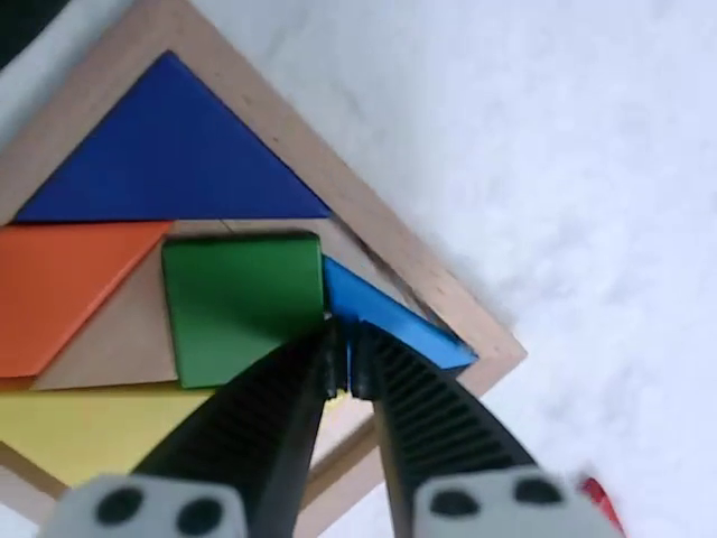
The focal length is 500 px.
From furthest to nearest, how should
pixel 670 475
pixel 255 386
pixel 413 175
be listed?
pixel 670 475 → pixel 413 175 → pixel 255 386

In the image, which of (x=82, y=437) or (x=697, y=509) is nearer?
(x=82, y=437)

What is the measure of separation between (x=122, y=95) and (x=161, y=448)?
77mm

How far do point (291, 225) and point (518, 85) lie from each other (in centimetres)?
6.5

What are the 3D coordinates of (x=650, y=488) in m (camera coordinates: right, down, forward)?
(0.089, 0.070, 0.161)

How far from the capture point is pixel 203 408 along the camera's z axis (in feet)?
0.318

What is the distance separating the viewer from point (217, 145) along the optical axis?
0.385 feet

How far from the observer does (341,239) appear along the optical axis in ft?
0.423

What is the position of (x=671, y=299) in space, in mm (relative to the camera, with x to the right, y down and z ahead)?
(85, 9, 144)

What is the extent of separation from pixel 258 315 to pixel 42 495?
0.077 metres

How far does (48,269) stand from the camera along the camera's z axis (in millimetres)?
121

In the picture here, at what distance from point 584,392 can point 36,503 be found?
0.509 ft

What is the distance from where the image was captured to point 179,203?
12.0 centimetres

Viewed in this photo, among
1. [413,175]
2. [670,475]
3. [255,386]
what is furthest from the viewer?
[670,475]

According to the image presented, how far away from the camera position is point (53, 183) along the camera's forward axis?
11.6 centimetres

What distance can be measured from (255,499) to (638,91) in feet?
0.410

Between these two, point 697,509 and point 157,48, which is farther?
point 697,509

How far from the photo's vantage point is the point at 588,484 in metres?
0.158

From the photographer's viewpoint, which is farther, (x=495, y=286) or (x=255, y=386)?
(x=495, y=286)

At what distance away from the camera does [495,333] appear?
13.8cm

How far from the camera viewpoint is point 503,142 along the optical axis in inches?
4.94

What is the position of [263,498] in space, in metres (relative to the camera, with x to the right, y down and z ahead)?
(-0.016, 0.035, 0.078)

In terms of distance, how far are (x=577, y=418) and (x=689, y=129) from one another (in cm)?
8.5
